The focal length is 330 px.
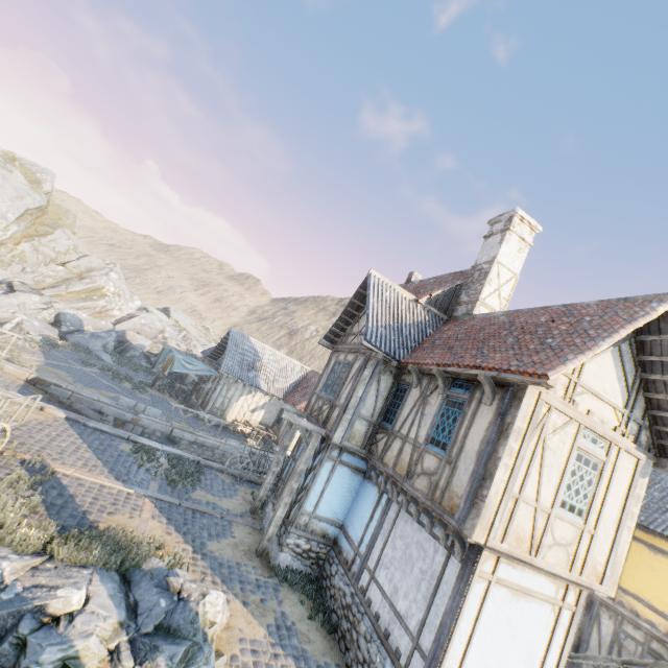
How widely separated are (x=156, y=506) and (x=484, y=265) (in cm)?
1404

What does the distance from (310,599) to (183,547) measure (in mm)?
3711

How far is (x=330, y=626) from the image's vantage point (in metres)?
8.40

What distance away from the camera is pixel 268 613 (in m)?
7.87

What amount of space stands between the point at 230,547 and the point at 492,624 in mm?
6934

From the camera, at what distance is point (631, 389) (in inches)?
293

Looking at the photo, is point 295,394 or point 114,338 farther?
point 114,338

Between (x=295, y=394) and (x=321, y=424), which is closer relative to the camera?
(x=321, y=424)

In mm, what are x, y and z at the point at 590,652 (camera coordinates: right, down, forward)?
(8757, 10897, 11414)

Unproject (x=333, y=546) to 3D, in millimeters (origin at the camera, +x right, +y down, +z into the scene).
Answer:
(-16, 6563, 10320)

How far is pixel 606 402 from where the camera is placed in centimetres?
718

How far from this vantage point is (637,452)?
727 centimetres

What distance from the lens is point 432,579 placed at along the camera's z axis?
680cm

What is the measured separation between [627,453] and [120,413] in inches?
760

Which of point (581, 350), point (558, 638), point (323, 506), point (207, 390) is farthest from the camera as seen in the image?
point (207, 390)

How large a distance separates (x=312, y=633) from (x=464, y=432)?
604 centimetres

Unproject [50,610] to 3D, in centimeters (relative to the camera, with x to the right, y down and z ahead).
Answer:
(-451, 439, 531)

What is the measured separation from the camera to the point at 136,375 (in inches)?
1017

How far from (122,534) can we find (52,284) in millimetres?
30369

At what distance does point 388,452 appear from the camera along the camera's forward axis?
9.20 meters

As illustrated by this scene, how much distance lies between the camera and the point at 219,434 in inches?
817

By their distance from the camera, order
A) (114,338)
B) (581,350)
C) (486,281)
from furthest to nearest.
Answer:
(114,338) > (486,281) > (581,350)

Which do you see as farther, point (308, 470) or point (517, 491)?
point (308, 470)
